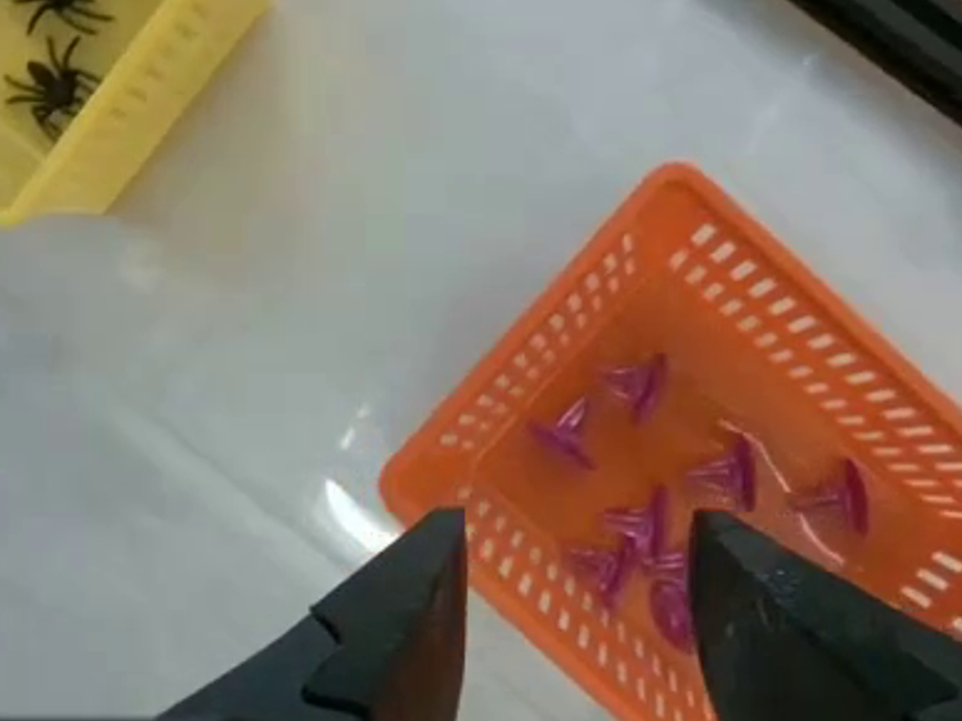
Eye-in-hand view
Estimate the gripper-frame move that brings the fingertips to the black spider near (63,85). No need to be exact. -> Left by 6 inches, up by 3 inches, forward by 7 inches
